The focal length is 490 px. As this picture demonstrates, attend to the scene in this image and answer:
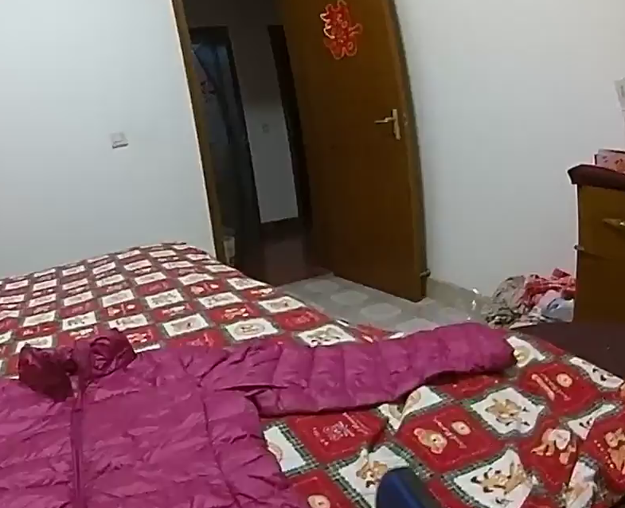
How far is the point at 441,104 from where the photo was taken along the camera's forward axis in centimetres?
227.6

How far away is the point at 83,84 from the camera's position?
225.9 centimetres

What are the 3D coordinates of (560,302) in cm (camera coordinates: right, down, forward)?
(88.9, 12.7, 156.5)

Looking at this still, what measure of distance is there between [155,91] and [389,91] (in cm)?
123.7

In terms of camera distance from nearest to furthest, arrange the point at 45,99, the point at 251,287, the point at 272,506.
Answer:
the point at 272,506
the point at 251,287
the point at 45,99

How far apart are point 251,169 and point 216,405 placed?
405.3 cm

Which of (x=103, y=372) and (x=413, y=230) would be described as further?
(x=413, y=230)

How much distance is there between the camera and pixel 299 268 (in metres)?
3.558

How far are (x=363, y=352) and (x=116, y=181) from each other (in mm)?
2114

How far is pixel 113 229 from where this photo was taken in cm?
242.7

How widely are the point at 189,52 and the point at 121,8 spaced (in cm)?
46.0

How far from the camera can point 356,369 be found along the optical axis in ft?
2.100

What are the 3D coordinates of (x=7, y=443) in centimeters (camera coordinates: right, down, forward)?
(-35.5, 22.3, 46.3)

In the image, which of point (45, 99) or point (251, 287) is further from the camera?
point (45, 99)

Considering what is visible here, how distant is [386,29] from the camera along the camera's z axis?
231.3 centimetres

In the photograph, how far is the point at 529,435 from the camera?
0.451 m

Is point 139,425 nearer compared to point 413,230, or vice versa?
point 139,425

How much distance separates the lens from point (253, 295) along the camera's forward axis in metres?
1.001

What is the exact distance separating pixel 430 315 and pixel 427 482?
6.859ft

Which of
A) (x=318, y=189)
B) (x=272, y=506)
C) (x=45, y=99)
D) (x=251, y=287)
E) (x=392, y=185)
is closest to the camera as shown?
(x=272, y=506)

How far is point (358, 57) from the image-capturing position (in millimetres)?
2537

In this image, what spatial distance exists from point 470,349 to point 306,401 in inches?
9.09

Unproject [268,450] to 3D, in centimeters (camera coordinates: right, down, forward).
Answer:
(-3.9, 19.8, 46.8)
